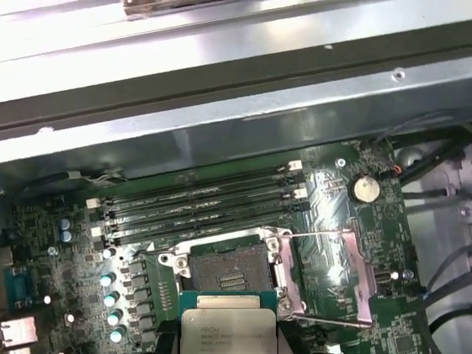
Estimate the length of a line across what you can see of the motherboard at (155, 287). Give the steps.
Physical size ≈ 30.6 cm
Edge pixels: (7, 306), (414, 254)
Apparent size = sqrt((414 - 7)^2 + (306 - 254)^2) = 410 px
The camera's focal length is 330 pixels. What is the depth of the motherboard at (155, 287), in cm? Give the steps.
Distance = focal length * physical size / apparent size = 330 * 30.6 / 410 = 24.6 cm
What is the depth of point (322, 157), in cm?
25.9
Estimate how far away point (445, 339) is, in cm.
27.1
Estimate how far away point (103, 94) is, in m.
0.105
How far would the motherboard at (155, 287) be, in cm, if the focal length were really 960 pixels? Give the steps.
Distance = focal length * physical size / apparent size = 960 * 30.6 / 410 = 71.6 cm
